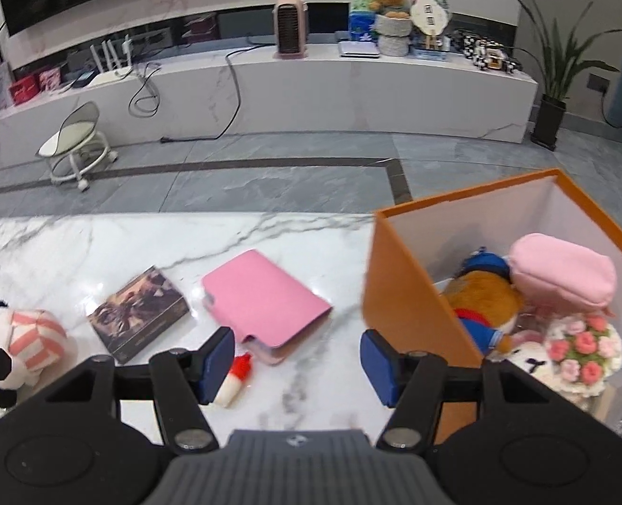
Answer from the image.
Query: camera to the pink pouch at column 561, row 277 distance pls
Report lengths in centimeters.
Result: around 20.5cm
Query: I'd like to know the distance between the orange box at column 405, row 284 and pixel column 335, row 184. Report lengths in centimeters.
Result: around 93.0cm
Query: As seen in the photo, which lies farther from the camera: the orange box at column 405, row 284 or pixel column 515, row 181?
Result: pixel column 515, row 181
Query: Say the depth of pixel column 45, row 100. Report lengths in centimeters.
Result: around 121.3cm
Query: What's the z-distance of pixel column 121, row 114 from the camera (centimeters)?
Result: around 126.8cm
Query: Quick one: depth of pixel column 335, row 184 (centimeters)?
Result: around 111.4cm
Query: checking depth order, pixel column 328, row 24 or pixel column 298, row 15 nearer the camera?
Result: pixel column 298, row 15
